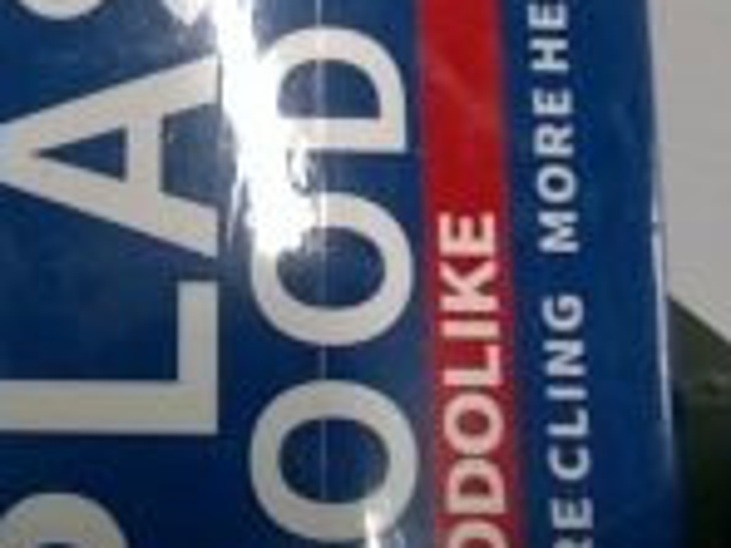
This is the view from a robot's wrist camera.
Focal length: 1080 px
proximity winner the point at (713, 17) vs the point at (200, 106):
point at (200, 106)
camera depth of the point at (624, 278) (cm):
7.7
depth reading for the point at (318, 32) (cm):
7.6
depth to the point at (446, 150) (cm):
7.6
the point at (486, 111) camera distance (cm):
7.7
